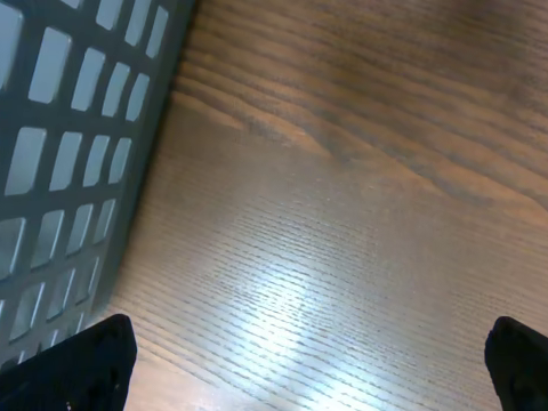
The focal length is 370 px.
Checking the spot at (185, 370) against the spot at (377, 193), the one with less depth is the spot at (377, 193).
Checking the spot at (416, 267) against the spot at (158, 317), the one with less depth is the spot at (416, 267).
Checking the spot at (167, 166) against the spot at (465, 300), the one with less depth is the spot at (465, 300).
